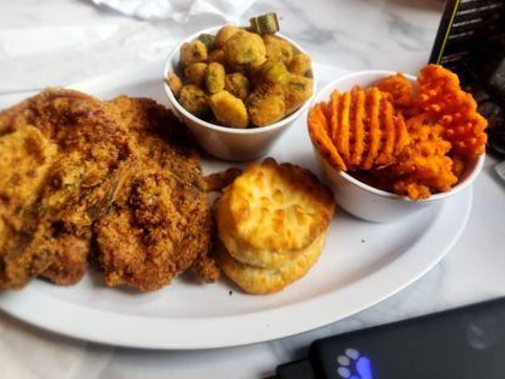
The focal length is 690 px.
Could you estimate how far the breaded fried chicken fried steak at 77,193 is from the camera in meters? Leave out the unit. 0.377
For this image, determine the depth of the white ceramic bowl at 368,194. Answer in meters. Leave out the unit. 0.392
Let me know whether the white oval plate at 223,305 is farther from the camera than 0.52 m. Nope.
